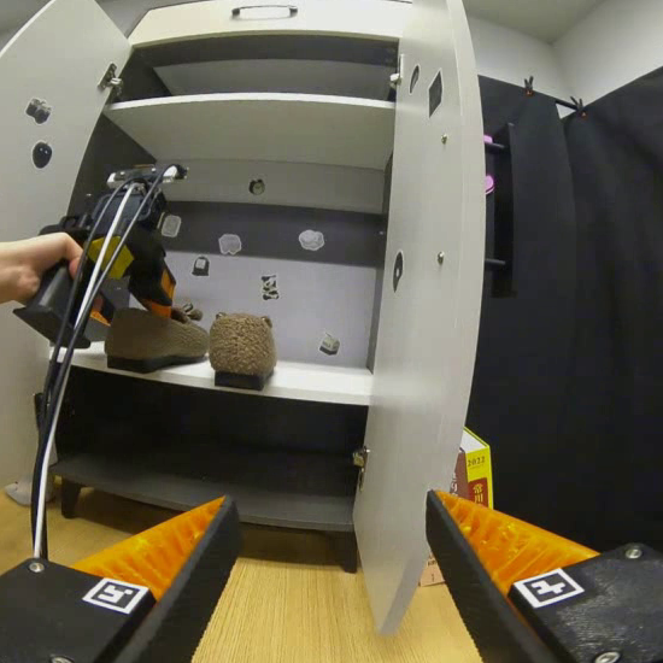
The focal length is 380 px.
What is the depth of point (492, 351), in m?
0.890
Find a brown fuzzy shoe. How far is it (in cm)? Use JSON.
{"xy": [242, 358], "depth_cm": 40.0}
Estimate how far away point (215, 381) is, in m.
0.410
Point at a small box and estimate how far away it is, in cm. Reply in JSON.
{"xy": [473, 461], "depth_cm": 43.4}
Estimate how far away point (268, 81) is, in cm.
60.3
